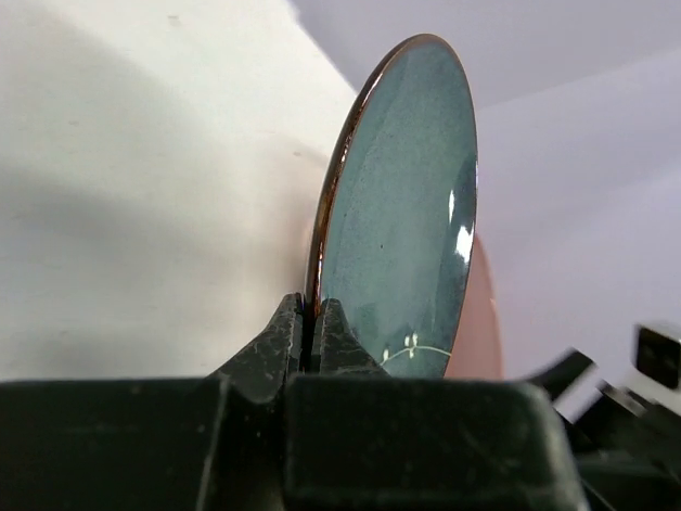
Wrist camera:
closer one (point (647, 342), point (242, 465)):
point (242, 465)
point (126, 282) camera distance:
29.0 cm
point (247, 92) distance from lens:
46.2 cm
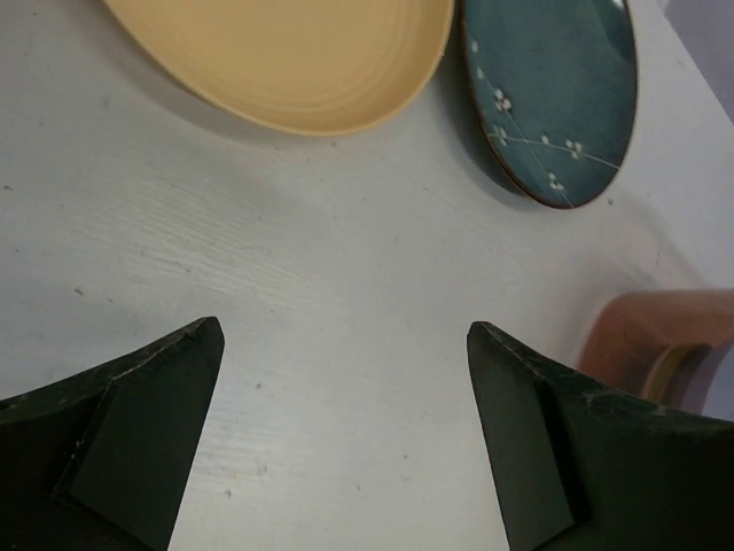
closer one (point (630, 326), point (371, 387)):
point (371, 387)
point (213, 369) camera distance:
14.5 cm
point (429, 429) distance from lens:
29.8 cm
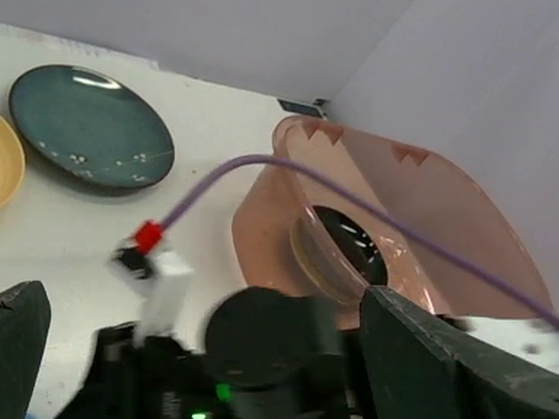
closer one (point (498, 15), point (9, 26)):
point (9, 26)
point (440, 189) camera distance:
90.7 cm
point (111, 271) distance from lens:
58.6 cm
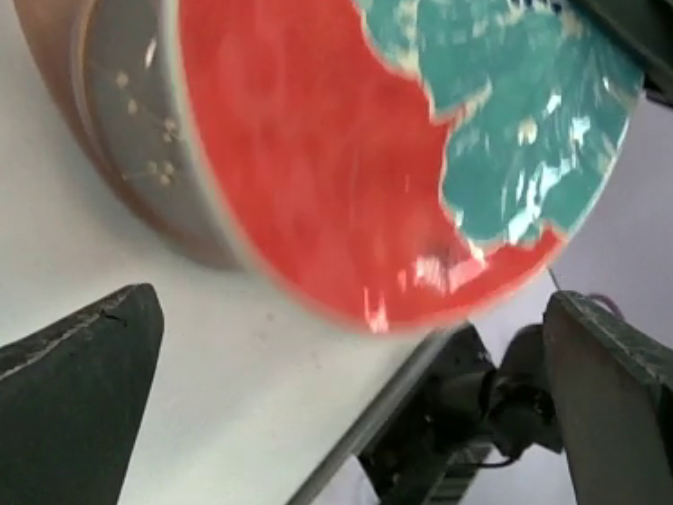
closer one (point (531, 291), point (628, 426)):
point (628, 426)
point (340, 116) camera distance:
21.5 cm
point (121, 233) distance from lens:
43.6 cm
